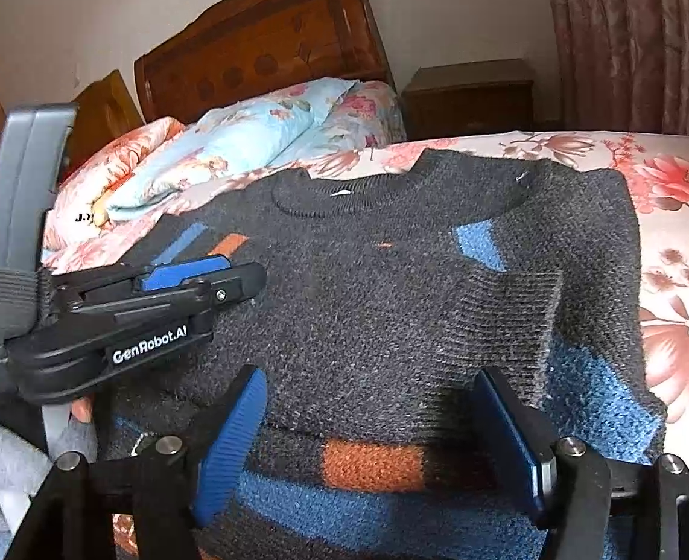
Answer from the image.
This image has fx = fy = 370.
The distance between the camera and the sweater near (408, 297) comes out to 16.8 cm.
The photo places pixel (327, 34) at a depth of 134.6 cm.
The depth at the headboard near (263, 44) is 145.5 cm.
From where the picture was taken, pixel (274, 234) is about 27.3 cm away.
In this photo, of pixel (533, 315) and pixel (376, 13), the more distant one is pixel (376, 13).
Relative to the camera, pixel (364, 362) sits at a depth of 14.9 cm.
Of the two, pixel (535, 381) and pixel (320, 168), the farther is pixel (320, 168).
